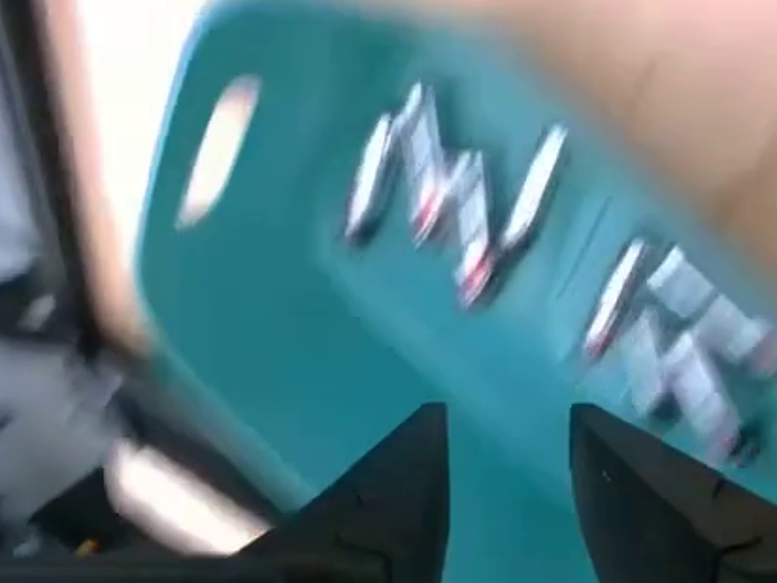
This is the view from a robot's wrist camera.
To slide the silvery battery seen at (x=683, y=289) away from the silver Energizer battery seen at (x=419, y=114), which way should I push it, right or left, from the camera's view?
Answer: Right.
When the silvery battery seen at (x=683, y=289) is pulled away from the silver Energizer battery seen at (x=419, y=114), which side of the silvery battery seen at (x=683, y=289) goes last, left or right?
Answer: Left.
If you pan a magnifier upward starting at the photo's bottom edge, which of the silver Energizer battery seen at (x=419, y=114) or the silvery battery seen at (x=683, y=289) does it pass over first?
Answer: The silvery battery.
